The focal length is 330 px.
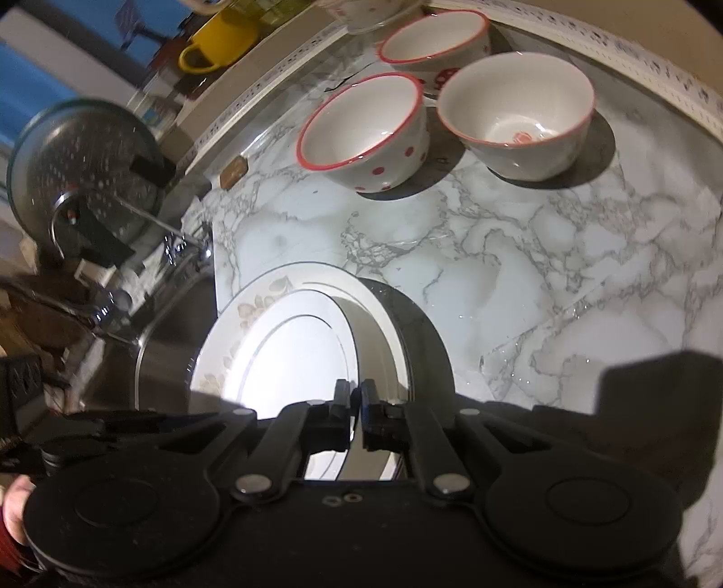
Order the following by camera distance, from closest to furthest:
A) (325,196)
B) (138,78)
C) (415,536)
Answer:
1. (415,536)
2. (325,196)
3. (138,78)

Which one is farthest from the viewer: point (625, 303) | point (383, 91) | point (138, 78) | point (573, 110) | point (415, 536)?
point (138, 78)

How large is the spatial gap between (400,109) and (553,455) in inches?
11.61

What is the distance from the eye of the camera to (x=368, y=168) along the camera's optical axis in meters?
0.236

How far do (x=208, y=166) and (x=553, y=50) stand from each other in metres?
0.514

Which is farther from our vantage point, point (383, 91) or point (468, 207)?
point (383, 91)

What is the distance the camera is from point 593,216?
177 millimetres

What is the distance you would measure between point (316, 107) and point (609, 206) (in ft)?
1.330

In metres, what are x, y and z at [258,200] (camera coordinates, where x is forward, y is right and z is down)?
(0.404, -0.123, -0.136)

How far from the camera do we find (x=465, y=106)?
218mm

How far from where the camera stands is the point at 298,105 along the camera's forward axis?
1.497 feet

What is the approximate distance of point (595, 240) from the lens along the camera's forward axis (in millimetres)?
173

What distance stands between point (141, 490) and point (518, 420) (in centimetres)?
18.2

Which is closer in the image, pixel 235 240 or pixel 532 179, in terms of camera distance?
pixel 532 179

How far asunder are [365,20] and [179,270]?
469 mm

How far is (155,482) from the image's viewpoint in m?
0.049

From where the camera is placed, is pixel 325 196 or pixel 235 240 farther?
pixel 235 240

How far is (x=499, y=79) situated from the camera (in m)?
0.205

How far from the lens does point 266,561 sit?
0.124 ft

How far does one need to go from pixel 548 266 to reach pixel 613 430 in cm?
10.8

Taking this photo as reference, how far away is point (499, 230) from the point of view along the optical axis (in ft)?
0.699

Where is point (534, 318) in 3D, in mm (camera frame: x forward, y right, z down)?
(182, 108, 7)

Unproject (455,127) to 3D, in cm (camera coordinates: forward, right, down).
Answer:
(20.4, 7.1, -12.5)
